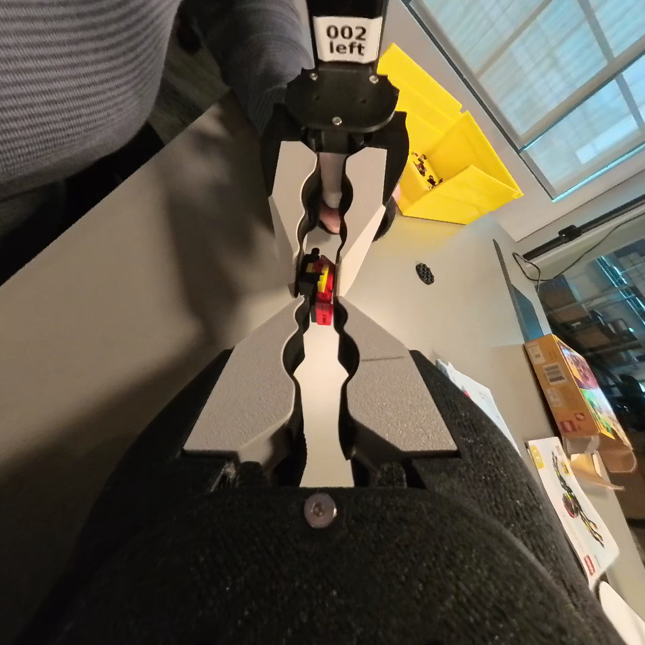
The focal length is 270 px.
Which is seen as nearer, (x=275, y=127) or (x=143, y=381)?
(x=143, y=381)

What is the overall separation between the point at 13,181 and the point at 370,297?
0.806ft

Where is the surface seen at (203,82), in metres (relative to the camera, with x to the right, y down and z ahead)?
(-0.623, -1.258, 1.416)

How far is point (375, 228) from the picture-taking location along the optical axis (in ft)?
0.528

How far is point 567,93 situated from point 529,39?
543 mm

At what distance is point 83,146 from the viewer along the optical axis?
0.468 ft

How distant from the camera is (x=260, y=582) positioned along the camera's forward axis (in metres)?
0.042

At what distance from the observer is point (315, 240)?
0.261 metres

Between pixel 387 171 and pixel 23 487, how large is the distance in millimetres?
224

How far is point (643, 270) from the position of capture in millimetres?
2556

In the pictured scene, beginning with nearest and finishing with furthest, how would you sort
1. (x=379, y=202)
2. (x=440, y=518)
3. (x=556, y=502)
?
(x=440, y=518) → (x=379, y=202) → (x=556, y=502)

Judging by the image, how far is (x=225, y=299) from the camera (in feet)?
0.589

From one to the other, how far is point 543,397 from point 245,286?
487 millimetres

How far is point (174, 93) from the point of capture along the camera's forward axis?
125.5 cm

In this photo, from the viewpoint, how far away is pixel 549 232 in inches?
113.24

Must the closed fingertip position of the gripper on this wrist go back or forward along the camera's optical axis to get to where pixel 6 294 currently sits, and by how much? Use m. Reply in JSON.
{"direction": "back", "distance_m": 0.035}

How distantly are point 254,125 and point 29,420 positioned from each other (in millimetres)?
296

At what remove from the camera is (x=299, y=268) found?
0.513ft

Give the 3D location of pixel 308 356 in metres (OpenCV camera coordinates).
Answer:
(-0.011, 0.025, 0.199)

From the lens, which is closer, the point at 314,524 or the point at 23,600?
the point at 314,524

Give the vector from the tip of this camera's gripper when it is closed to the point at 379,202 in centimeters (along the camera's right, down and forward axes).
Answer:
(3.4, -5.8, 0.7)

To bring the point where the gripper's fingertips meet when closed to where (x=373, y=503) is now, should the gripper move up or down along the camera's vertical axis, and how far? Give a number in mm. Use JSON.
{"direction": "down", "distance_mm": 48}

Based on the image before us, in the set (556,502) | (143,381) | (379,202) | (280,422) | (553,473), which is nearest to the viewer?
(280,422)

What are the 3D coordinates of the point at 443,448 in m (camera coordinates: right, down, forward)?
(0.029, 0.030, 0.064)

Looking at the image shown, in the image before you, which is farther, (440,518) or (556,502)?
(556,502)

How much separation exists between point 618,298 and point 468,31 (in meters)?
3.410

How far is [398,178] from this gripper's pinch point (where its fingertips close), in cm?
8.7
